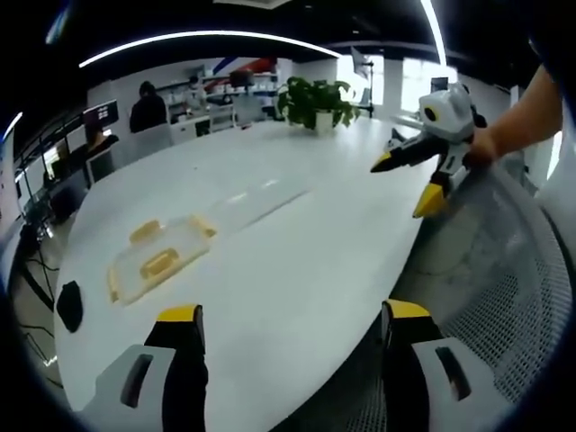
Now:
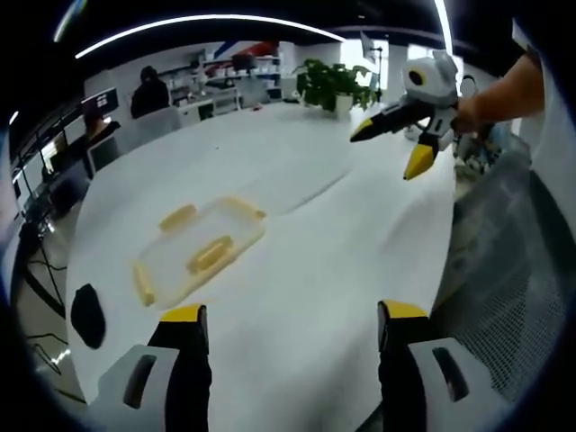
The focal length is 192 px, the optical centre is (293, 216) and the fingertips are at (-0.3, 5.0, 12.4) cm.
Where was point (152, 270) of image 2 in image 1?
[121, 273]
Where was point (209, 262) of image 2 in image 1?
[158, 269]
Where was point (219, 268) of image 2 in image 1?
[168, 275]
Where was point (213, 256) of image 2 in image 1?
[161, 264]
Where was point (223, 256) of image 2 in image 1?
[171, 266]
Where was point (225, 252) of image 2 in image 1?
[171, 262]
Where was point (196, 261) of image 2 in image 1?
[146, 268]
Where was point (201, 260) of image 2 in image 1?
[149, 267]
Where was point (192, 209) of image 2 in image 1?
[156, 224]
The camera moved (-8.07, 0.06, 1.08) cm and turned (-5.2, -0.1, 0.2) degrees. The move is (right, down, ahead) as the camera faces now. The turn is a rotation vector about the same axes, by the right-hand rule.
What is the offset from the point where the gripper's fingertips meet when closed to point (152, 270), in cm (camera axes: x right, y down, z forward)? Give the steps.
Same point in image 1: (121, 273)
Lens distortion: too large to triangulate
Depth by eye ≈ 19.5 cm
Right of the camera ≈ -18.5 cm
Down from the camera ≈ 7.0 cm
From the fingertips = (right, down, depth) - fingertips = (-18.5, 7.0, 19.5) - (-0.3, 5.0, 12.4) = (-18.2, 2.0, 7.1) cm
Between the fingers? no
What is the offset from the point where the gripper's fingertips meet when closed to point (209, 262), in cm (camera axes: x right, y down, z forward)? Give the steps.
Same point in image 1: (158, 269)
Lens distortion: too large to triangulate
Depth by eye ≈ 18.6 cm
Right of the camera ≈ -8.9 cm
Down from the camera ≈ 4.8 cm
From the fingertips = (right, down, depth) - fingertips = (-8.9, 4.8, 18.6) - (-0.3, 5.0, 12.4) = (-8.6, -0.2, 6.2) cm
Between the fingers? no
